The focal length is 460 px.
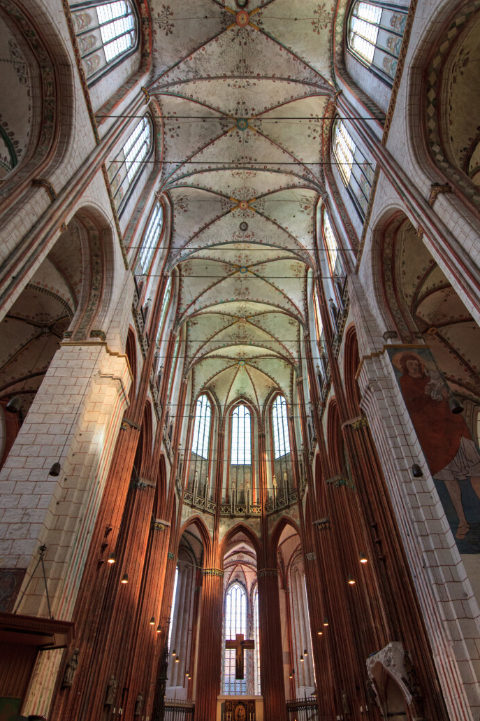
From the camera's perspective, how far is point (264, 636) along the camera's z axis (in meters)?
21.0

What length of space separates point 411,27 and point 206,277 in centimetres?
1378

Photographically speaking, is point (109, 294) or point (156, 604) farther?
point (156, 604)

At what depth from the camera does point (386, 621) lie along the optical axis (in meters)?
10.0

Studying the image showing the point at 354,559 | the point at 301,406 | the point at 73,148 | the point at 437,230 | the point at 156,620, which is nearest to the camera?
the point at 437,230

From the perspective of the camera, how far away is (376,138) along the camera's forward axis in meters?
10.6

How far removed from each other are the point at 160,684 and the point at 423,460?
49.0 ft

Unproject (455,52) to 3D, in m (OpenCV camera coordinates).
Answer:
(4.07, -5.82, 8.69)

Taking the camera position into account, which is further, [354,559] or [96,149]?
[354,559]

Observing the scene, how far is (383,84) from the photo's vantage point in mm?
11274

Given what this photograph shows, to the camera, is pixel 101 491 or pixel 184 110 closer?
pixel 101 491

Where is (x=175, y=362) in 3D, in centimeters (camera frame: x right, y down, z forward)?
(-318, 10, 2266)

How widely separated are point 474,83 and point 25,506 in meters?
11.5

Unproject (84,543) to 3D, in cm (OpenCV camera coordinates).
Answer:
(-277, 326, 826)

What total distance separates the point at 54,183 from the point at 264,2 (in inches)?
410

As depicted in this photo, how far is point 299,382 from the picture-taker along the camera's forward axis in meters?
24.0

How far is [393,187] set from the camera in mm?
9031

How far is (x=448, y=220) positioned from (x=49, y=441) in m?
7.89

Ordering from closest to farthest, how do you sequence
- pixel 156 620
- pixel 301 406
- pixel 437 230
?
pixel 437 230 → pixel 156 620 → pixel 301 406

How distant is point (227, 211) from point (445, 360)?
10312 millimetres

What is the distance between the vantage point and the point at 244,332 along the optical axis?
82.6 feet

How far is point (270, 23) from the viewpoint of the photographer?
14429 mm

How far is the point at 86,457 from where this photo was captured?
28.9ft
